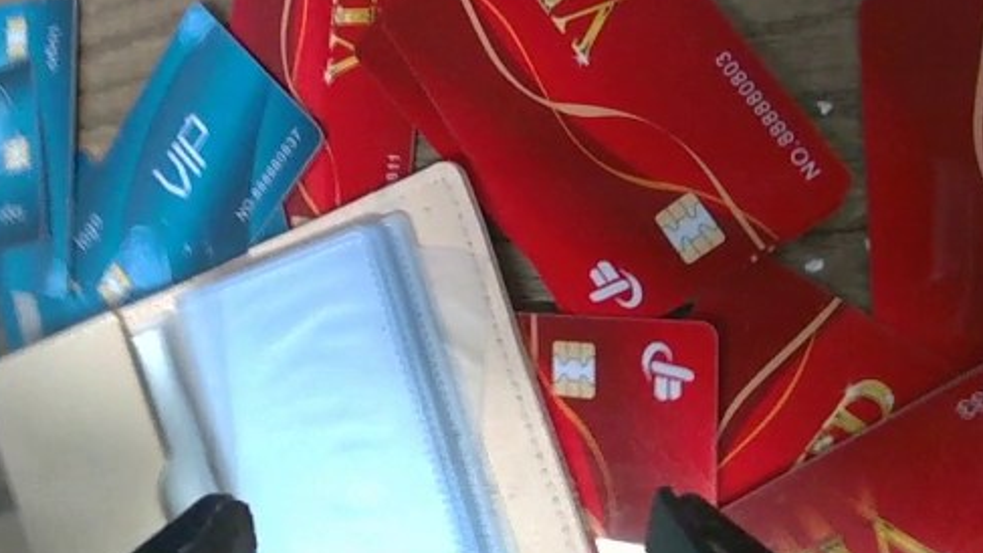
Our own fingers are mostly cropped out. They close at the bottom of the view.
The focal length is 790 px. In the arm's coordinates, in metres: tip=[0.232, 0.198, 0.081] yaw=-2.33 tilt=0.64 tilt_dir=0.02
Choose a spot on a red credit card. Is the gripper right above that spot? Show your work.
Red credit card: at (977, 57)
Spot straight below the gripper: (606, 435)
Error right in the picture ≈ 0.060 m
Error up in the picture ≈ 0.066 m
Picture right, in the arm's axes = (cos(yaw), sin(yaw)) = (cos(-2.33), sin(-2.33)) = (-0.688, -0.725)
Picture up, in the arm's axes = (-sin(yaw), cos(yaw)) = (0.725, -0.688)
Move = error right · picture right + error up · picture up = 0.060 · (-0.688, -0.725) + 0.066 · (0.725, -0.688) = (0.007, -0.089) m
Goal = tip + move = (0.232, 0.198) + (0.007, -0.089) = (0.239, 0.109) m
Distance to move = √(0.007² + (-0.089)²) = 0.089 m
Lined up (within 0.02 m)? 0.089 ≥ 0.02, so no
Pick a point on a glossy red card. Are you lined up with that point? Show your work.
Glossy red card: at (812, 370)
Spot straight below the gripper: (606, 435)
Error right in the picture ≈ 0.036 m
Error up in the picture ≈ 0.014 m
Picture right, in the arm's axes = (cos(yaw), sin(yaw)) = (cos(-2.33), sin(-2.33)) = (-0.688, -0.725)
Picture up, in the arm's axes = (-sin(yaw), cos(yaw)) = (0.725, -0.688)
Move = error right · picture right + error up · picture up = 0.036 · (-0.688, -0.725) + 0.014 · (0.725, -0.688) = (-0.015, -0.036) m
Goal = tip + move = (0.232, 0.198) + (-0.015, -0.036) = (0.217, 0.162) m
Distance to move = √((-0.015)² + (-0.036)²) = 0.039 m
Lined up (within 0.02 m)? 0.039 ≥ 0.02, so no
